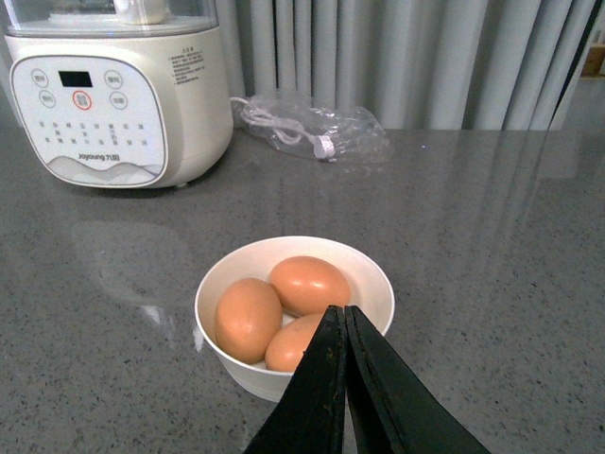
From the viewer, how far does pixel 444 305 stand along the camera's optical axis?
279 mm

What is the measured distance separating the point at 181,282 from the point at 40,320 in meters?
0.10

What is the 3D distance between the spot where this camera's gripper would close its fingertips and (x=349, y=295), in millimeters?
152

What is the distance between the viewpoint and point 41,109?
0.36 m

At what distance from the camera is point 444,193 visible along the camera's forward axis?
1.432 ft

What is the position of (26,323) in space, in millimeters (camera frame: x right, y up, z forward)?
(-197, -66, 265)

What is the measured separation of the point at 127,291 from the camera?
0.961ft

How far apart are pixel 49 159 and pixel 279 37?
35.8 cm

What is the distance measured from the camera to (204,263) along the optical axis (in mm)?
323

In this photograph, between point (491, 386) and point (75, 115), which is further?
point (75, 115)

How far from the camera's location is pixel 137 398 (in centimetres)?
21.6

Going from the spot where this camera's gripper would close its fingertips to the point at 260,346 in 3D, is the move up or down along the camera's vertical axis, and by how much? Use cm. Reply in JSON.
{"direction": "down", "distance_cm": 4.3}

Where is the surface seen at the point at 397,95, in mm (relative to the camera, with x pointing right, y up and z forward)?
(154, 224, 615)

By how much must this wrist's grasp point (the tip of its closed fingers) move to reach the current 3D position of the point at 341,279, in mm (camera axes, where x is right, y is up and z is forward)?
(17, -9, 148)

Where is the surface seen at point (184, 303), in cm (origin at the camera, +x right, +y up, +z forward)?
(-8.9, -5.4, 28.2)

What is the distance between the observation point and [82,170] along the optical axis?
393 millimetres

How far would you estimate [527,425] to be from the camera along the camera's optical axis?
0.662 feet

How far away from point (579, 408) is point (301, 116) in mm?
460

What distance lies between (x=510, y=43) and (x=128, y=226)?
605mm

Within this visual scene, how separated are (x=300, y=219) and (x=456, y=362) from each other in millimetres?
202

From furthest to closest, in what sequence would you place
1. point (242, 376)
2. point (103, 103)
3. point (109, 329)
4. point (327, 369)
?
point (103, 103) > point (109, 329) > point (242, 376) > point (327, 369)

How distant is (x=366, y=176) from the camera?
475mm

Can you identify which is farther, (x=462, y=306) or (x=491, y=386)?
(x=462, y=306)

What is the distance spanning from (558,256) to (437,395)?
20.0 cm

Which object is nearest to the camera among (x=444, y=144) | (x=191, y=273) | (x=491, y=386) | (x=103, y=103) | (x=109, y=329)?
(x=491, y=386)

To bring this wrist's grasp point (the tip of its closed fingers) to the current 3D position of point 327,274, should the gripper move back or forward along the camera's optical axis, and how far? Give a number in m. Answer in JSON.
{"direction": "forward", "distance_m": 0.145}
